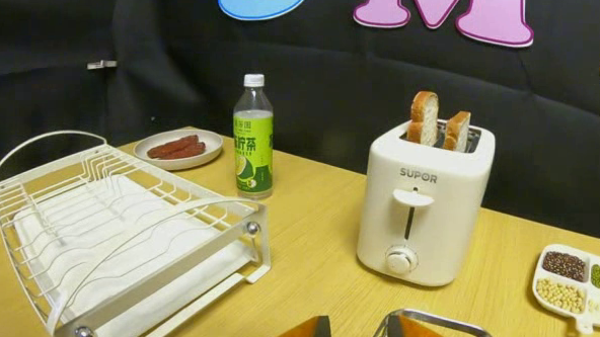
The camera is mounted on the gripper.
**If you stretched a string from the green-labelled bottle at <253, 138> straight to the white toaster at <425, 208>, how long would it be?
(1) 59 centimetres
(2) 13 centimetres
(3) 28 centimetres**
3

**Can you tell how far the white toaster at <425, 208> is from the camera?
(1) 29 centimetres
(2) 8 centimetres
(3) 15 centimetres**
1

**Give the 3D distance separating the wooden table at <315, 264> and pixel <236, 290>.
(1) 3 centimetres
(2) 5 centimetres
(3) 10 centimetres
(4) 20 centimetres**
3

